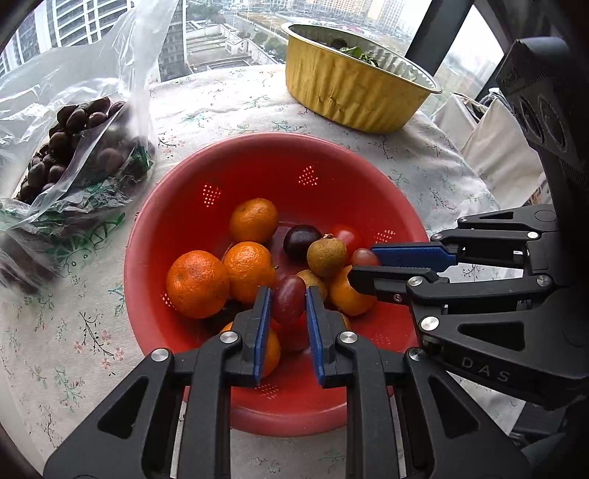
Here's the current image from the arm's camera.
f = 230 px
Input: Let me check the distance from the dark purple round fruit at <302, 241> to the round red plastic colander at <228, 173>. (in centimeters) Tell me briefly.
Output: It's about 7.4 centimeters.
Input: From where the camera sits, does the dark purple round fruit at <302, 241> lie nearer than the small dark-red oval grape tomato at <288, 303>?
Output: No
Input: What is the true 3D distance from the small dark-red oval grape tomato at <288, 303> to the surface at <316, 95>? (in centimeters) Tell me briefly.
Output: They're about 25.3 centimeters apart.
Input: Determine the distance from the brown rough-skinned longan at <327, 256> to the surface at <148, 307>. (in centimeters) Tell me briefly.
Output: They're about 11.0 centimeters apart.
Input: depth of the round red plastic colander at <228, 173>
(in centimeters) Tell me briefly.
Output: 16.0 centimeters from the camera.
